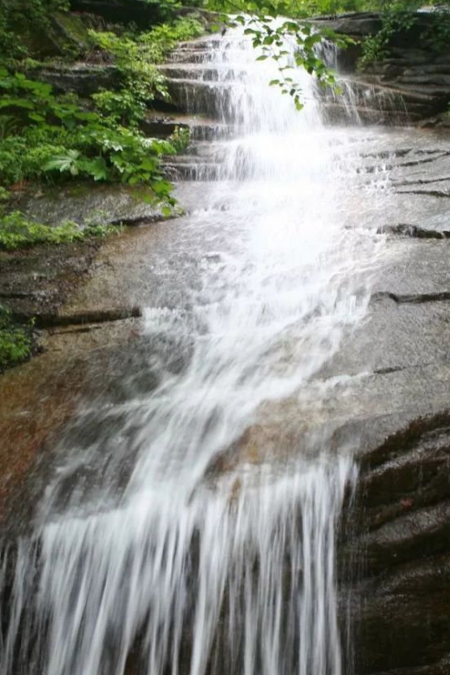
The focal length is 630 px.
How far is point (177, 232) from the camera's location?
813 centimetres

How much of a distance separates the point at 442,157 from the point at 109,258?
5176 mm

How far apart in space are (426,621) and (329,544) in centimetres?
68

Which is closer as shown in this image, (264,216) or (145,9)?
(264,216)

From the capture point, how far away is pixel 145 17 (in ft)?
45.8

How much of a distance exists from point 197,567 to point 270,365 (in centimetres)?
190

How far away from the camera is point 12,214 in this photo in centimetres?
832

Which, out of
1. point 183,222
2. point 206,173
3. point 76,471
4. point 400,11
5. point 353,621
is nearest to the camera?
point 353,621

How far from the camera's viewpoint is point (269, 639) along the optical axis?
3.81 metres

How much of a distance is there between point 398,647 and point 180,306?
3775mm

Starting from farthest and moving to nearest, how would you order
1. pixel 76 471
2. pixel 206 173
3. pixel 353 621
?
pixel 206 173, pixel 76 471, pixel 353 621

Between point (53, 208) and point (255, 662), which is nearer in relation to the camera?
point (255, 662)

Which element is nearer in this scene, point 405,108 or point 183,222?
point 183,222

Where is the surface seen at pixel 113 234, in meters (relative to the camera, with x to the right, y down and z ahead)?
(-1.43, -1.34, 8.20)

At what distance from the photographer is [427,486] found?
12.6 feet

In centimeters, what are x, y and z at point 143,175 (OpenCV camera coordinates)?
(-59, -119, 460)

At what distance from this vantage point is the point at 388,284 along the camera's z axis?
234 inches

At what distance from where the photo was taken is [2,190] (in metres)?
9.08

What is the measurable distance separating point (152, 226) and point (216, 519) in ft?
16.8

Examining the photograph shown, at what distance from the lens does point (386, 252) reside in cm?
669

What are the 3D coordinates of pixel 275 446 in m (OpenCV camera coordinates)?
(0.35, 0.74, 4.33)

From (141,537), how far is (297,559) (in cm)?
98

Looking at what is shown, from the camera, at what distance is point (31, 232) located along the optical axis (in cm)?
800
